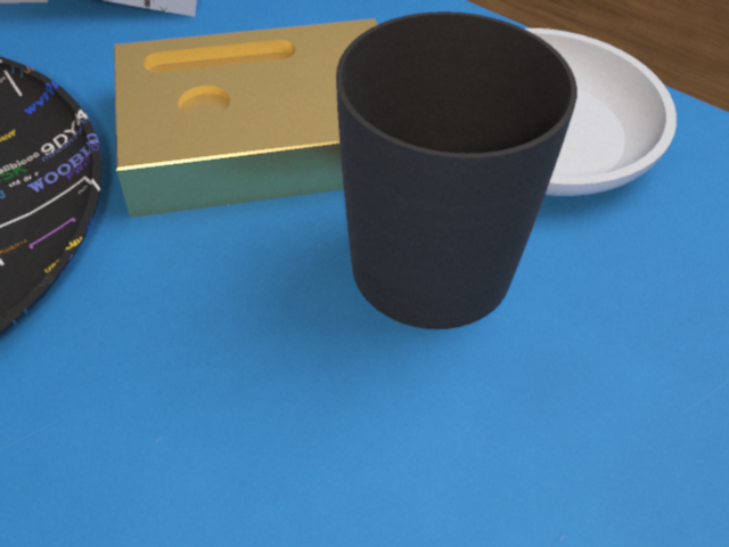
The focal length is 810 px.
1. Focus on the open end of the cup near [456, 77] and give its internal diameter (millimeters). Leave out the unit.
69
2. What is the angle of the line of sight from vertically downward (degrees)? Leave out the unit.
41
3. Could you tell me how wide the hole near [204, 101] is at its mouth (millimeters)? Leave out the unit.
21
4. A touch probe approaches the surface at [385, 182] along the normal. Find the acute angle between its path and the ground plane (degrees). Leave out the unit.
3
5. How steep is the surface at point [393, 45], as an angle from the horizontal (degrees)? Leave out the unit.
88
